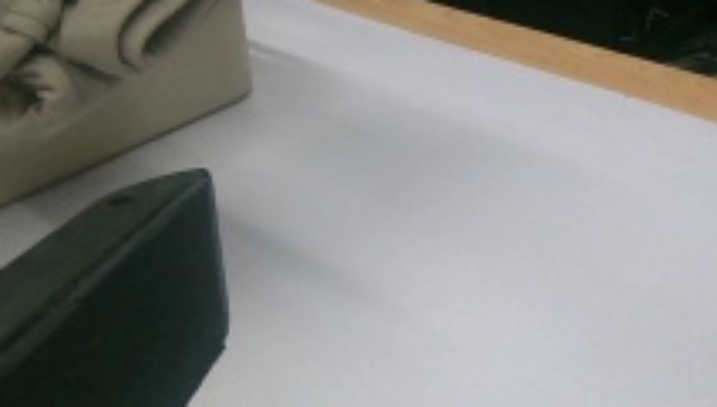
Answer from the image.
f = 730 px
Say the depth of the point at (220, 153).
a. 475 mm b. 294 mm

a. 475 mm

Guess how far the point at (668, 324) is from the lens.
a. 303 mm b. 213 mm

a. 303 mm

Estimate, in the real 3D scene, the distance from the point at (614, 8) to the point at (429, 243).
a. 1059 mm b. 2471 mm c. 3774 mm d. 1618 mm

d. 1618 mm

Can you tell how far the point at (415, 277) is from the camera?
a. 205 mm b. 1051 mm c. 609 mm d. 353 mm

d. 353 mm

